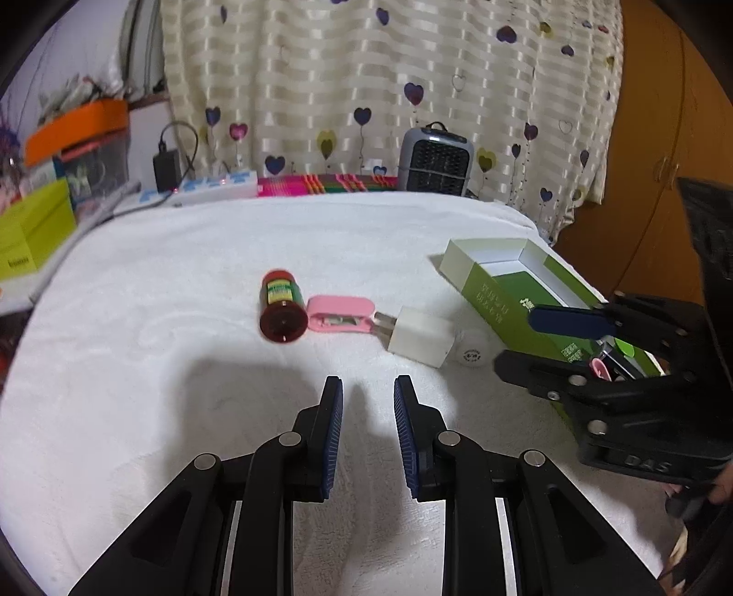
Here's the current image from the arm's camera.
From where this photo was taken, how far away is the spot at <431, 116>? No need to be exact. about 24 inches
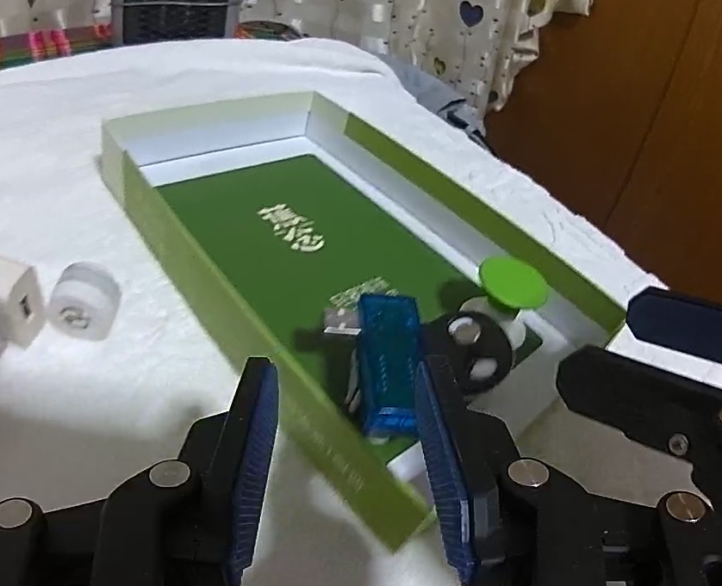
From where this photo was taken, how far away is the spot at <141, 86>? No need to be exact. about 14 inches
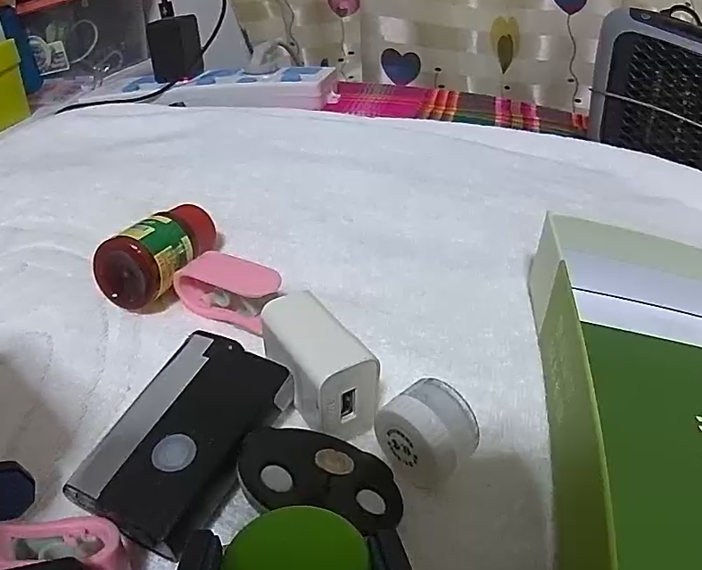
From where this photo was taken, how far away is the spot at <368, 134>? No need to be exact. about 14 inches
